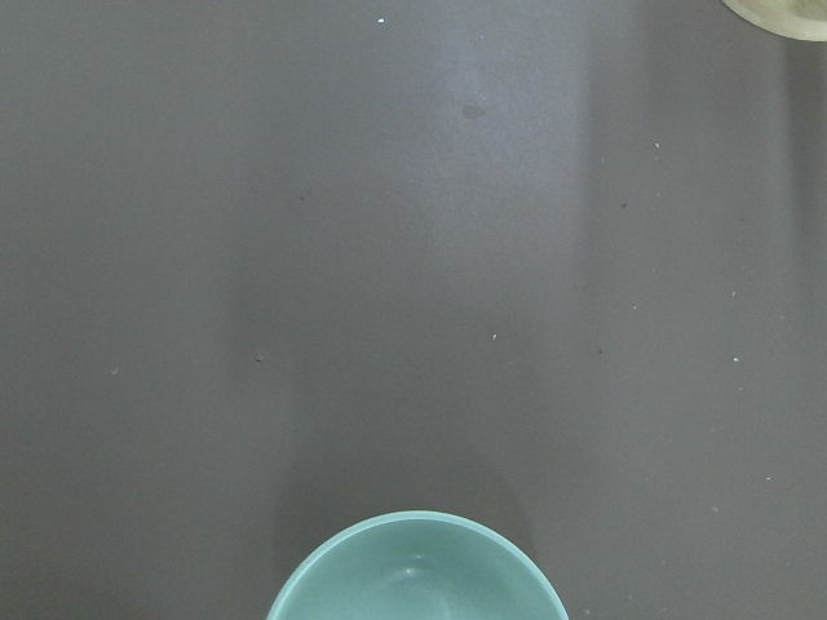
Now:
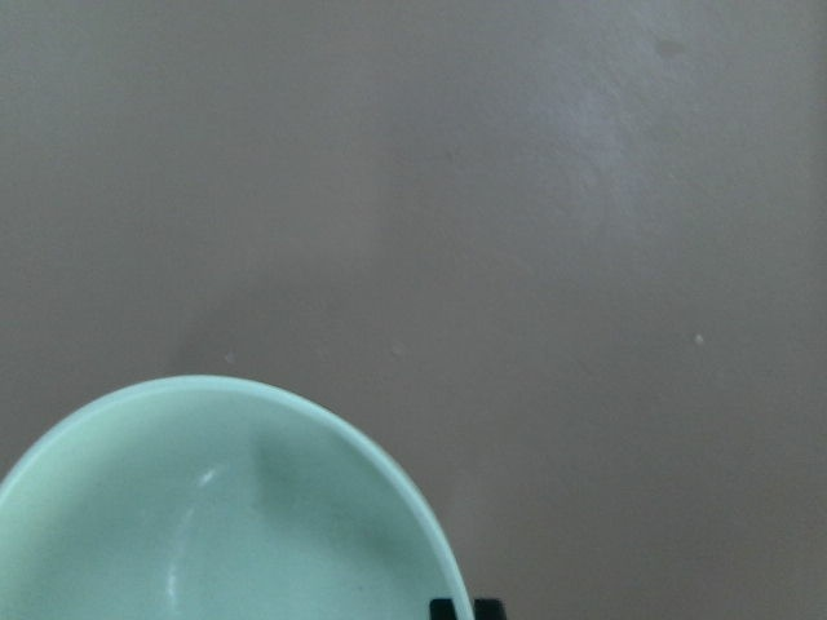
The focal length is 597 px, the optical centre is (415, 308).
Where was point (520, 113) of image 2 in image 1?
[359, 162]
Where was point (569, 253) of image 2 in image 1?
[398, 274]
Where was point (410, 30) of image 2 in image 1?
[268, 91]
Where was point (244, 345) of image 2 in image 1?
[132, 358]
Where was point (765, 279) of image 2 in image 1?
[542, 290]
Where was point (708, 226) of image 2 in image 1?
[501, 251]
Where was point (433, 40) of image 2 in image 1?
[288, 101]
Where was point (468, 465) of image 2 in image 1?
[322, 445]
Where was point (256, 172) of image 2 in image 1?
[138, 211]
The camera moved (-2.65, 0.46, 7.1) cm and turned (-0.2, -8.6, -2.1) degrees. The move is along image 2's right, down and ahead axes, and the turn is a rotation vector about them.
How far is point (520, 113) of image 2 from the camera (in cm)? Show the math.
Match in image 1: (359, 162)
Lens distortion: small
Corrected for the turn = (359, 162) rotated by (0.2, 8.6, 2.1) degrees = (454, 160)
Shift in x = 454 - 520 = -66 px
Pixels from centre = 454 - 415 = 39 px
Depth = (focal length * move right - pixels from centre * move ahead) / shift = (597 * (-2.65) - 39 * 7.1) / (-66) = (-1582.05 - 276.9) / (-66) = -1858.95 / (-66) = 28.2 cm
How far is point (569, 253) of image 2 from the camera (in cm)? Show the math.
Match in image 1: (398, 274)
Lens distortion: small
Corrected for the turn = (398, 274) rotated by (0.2, 8.6, 2.1) degrees = (489, 273)
Shift in x = 489 - 569 = -80 px
Pixels from centre = 489 - 415 = 74 px
Depth = (focal length * move right - pixels from centre * move ahead) / shift = (597 * (-2.65) - 74 * 7.1) / (-80) = (-1582.05 - 525.4) / (-80) = -2107.45 / (-80) = 26.3 cm
